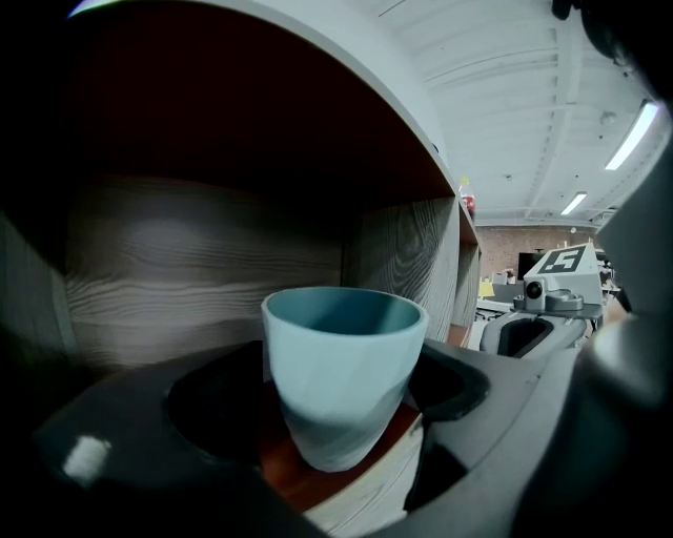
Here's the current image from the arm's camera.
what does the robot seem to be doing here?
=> moving a cup at a shelf
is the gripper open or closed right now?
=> it's partly open, with its fingers on either side of a cup.
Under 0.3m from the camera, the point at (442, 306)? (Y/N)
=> Y
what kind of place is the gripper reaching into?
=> a wooden shelf unit in a workspace
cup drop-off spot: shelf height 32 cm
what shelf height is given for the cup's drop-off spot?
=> 32 cm
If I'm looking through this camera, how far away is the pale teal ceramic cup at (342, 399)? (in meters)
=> 0.053
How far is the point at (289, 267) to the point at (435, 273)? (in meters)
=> 0.139
